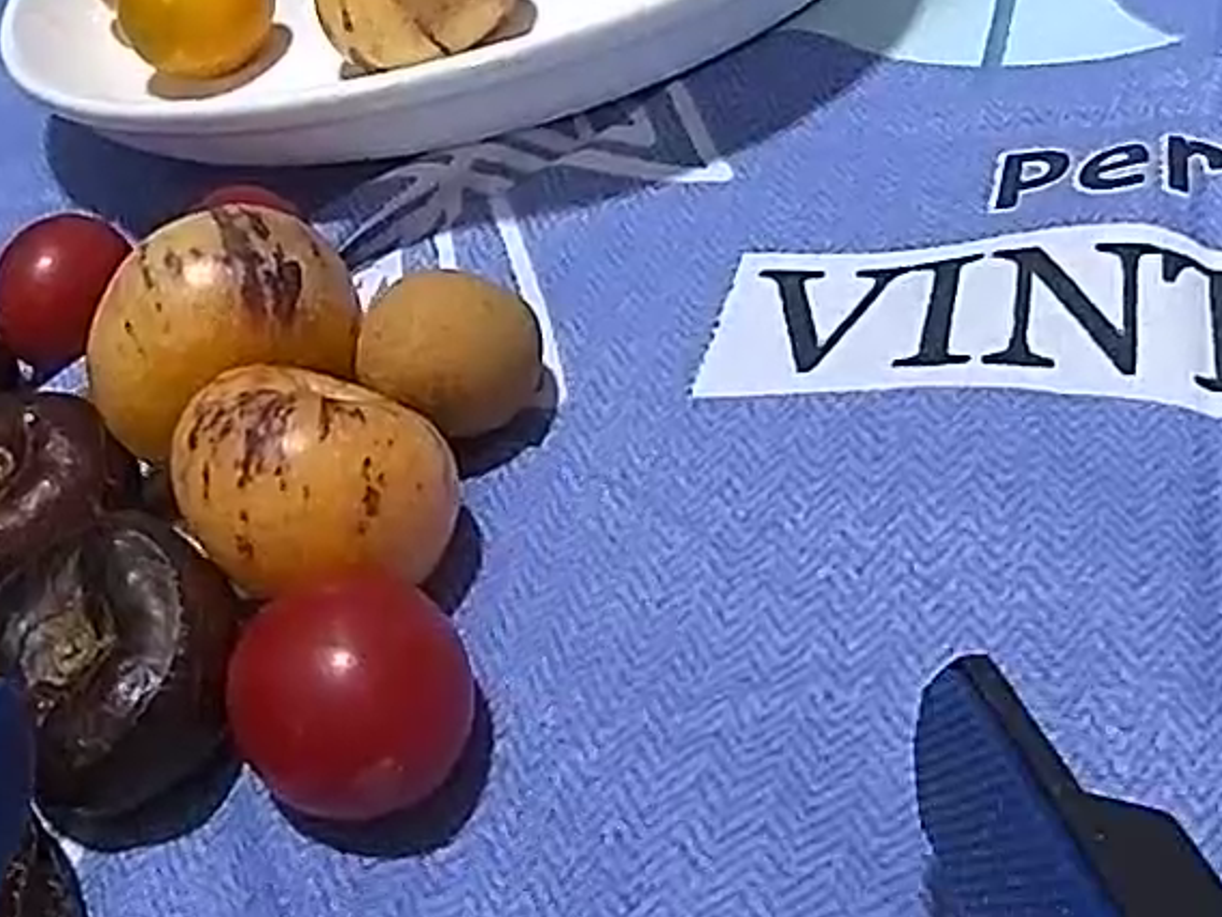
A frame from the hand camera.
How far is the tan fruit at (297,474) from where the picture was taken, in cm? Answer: about 16.7cm
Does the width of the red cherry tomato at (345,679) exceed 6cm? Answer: no
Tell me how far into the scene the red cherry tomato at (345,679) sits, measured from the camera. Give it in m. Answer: about 0.147m
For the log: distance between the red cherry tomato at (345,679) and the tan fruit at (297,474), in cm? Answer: about 3.0cm
